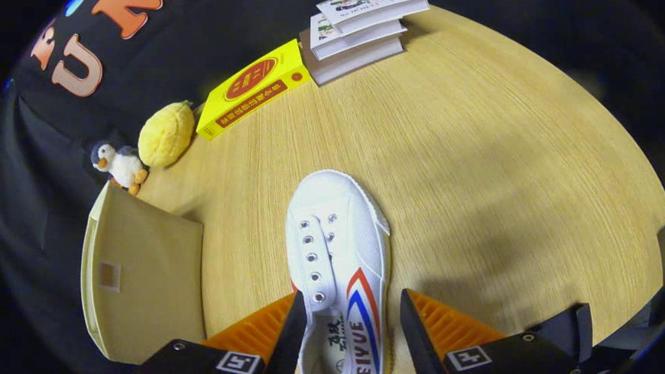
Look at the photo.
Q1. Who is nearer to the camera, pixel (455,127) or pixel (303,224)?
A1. Pixel (303,224) is nearer.

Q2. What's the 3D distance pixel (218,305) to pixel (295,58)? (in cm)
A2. ~48.8 cm

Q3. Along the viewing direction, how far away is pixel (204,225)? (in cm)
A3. 35.6 cm.

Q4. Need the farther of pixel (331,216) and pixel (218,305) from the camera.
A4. The farther one is pixel (218,305).

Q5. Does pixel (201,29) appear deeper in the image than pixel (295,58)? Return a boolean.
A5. True

